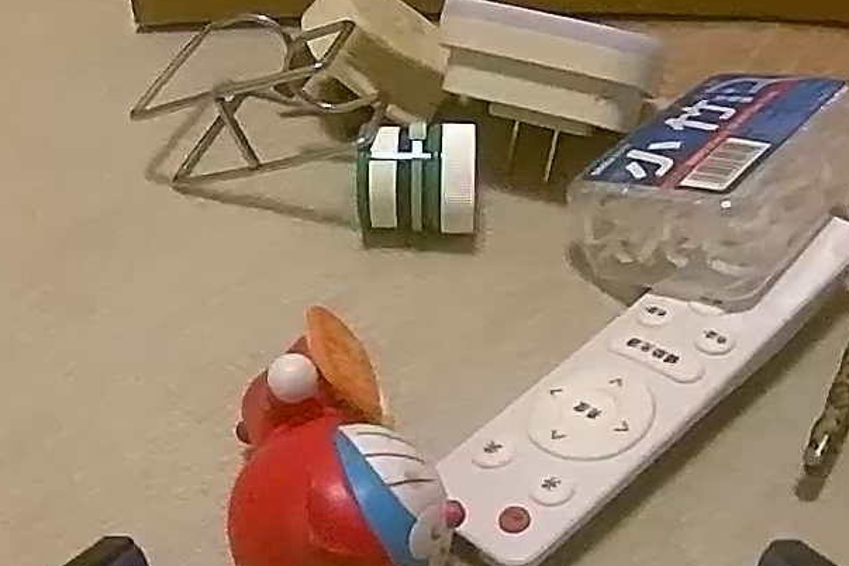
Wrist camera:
the green-striped white roll measured width (centimetres) = 3.2
distance camera to the green-striped white roll (centimetres) = 28.0
